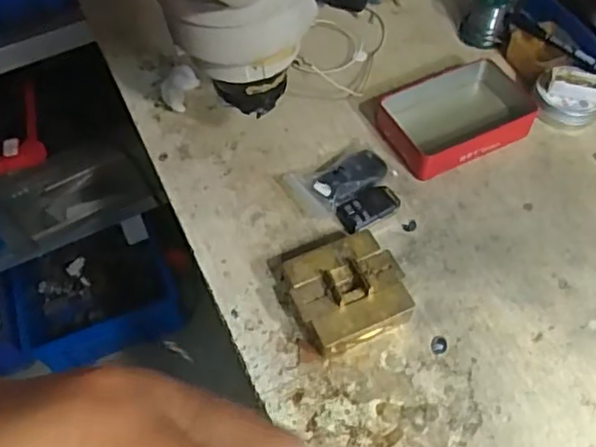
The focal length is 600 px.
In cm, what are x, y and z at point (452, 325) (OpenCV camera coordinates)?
(12.3, 8.1, 47.9)

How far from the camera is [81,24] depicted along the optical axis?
31.23 inches

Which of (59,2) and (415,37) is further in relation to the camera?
(59,2)

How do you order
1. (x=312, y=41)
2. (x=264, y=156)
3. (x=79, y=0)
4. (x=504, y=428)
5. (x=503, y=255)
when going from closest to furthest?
(x=504, y=428) → (x=503, y=255) → (x=264, y=156) → (x=312, y=41) → (x=79, y=0)

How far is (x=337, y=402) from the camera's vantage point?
44.6 centimetres

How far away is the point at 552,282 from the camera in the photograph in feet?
1.607

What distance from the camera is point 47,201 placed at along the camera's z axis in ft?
3.435

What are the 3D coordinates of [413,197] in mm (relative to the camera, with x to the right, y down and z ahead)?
(105, -23, 543)

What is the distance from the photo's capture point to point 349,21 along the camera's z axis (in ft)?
2.183

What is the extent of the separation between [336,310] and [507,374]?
0.137m

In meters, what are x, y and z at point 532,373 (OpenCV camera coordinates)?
(0.177, 0.113, 0.451)

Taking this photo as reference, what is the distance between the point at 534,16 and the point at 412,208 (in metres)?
0.264

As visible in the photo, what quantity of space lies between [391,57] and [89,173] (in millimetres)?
590

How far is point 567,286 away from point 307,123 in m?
0.282

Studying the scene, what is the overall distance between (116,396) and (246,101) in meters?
0.366

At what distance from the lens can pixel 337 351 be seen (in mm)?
468

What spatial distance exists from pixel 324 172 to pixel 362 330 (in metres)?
0.153

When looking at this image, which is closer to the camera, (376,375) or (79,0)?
(376,375)

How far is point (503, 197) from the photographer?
544mm

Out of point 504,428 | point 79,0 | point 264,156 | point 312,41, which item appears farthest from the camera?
point 79,0

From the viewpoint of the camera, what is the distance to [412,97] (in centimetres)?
59.1

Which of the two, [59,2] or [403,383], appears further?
[59,2]

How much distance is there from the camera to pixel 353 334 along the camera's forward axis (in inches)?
17.70
